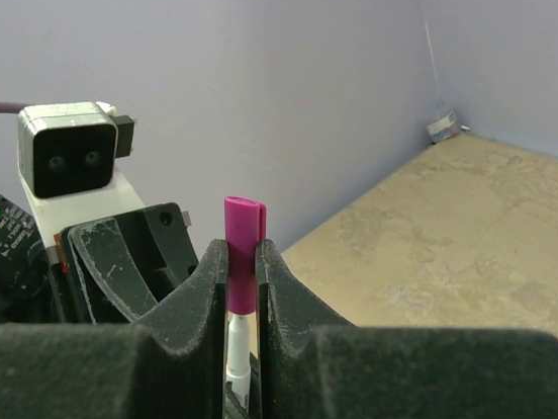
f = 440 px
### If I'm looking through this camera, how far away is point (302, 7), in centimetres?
68.4 cm or so.

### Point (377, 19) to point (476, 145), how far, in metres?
Around 0.288 m.

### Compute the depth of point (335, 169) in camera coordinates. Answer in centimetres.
Estimated at 83.0 cm.

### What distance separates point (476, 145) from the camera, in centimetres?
Somewhere near 81.5 cm.

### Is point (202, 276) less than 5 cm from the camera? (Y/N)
N.

